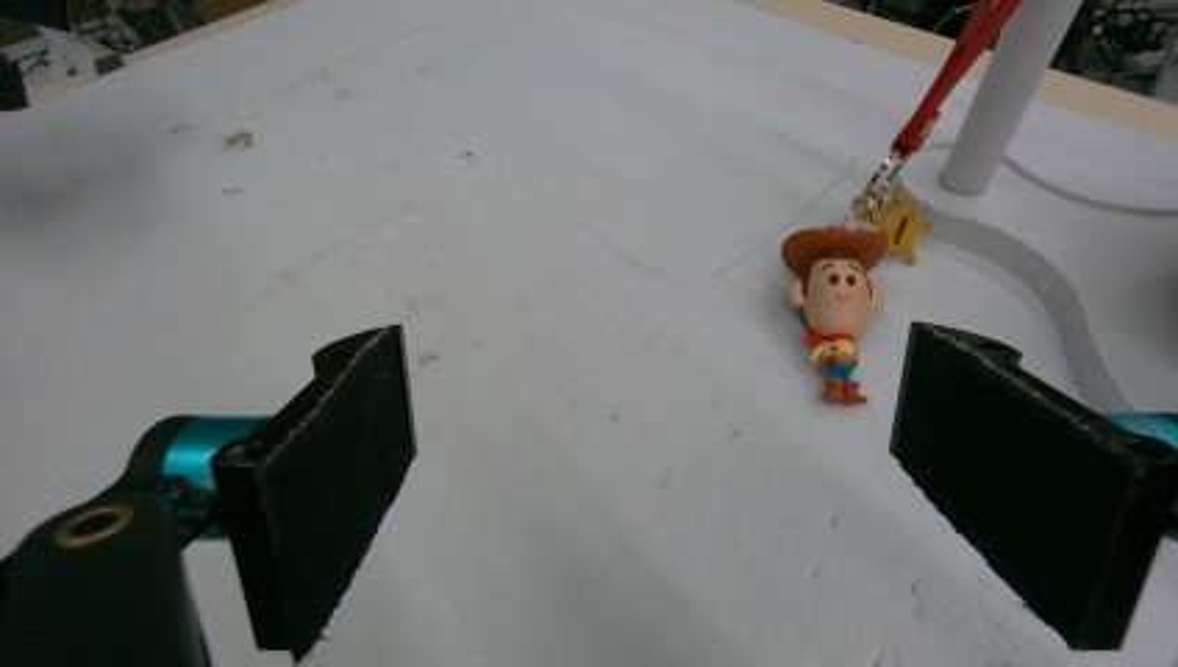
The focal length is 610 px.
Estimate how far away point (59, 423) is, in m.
0.25
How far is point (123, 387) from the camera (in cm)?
25.6
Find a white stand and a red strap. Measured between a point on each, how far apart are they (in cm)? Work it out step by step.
White stand: pixel (1032, 34), depth ~ 21.7 cm
Red strap: pixel (971, 48), depth ~ 20.3 cm
Difference in the image plane ~ 3.3 cm
Depth difference = 21.7 - 20.3 = 1.4 cm
Straight-line distance = sqrt(difference in the image plane**2 + depth difference**2) = sqrt(3.3**2 + 1.4**2) = 3.6 cm
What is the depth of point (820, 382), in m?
0.23
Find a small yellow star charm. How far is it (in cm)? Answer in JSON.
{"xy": [898, 220], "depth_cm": 25.6}
